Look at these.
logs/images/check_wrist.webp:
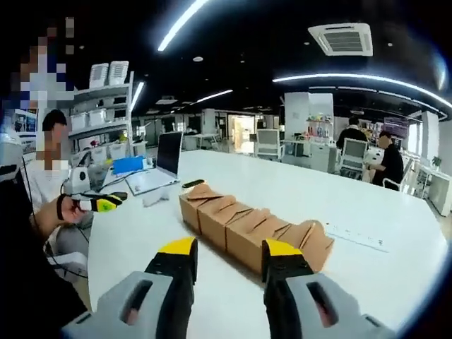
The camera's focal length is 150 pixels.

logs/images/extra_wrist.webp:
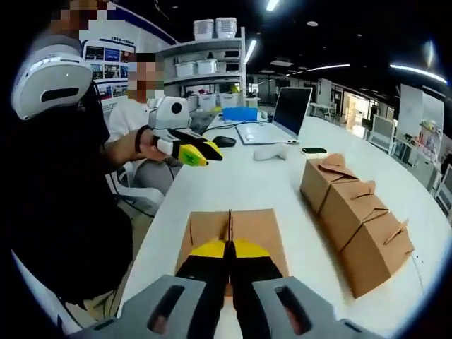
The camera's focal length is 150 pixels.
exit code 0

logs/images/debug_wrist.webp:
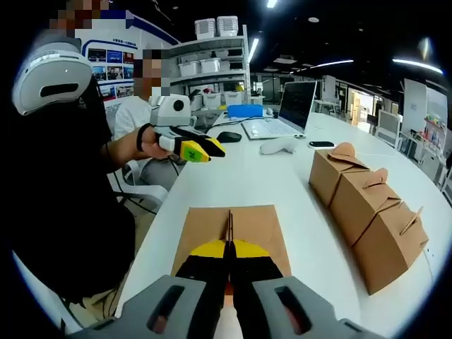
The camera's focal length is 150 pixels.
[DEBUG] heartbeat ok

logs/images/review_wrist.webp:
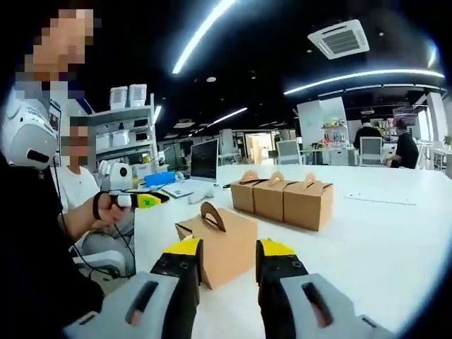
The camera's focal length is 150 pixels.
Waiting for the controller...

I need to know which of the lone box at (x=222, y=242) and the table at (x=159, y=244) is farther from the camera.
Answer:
the table
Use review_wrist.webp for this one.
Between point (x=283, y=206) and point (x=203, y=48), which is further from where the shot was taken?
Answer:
That's point (x=203, y=48).
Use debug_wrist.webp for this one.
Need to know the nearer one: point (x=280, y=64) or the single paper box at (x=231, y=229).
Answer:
The single paper box at (x=231, y=229) is nearer the lens.
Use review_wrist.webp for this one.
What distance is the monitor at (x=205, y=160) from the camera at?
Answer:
Roughly 90.1 cm from the viewpoint.
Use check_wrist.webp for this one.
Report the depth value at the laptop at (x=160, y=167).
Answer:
Maybe 88.6 cm.
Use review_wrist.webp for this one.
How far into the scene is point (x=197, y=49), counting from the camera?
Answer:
176.7 cm from the camera.
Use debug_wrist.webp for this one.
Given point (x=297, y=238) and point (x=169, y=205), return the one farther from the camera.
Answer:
Point (x=169, y=205).
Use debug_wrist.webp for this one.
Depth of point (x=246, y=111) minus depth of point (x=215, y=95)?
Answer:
Something like -94.2 cm.
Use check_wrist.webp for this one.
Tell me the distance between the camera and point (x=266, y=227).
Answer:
The depth is 25.8 cm.
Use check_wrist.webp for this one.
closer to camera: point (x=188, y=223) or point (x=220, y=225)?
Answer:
Point (x=220, y=225) is in front.
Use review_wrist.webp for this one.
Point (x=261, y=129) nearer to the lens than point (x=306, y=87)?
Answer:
No.
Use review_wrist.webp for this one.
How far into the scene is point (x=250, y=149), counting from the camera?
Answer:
Approximately 547.1 cm.
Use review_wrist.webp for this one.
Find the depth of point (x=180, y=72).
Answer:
Around 237.2 cm.
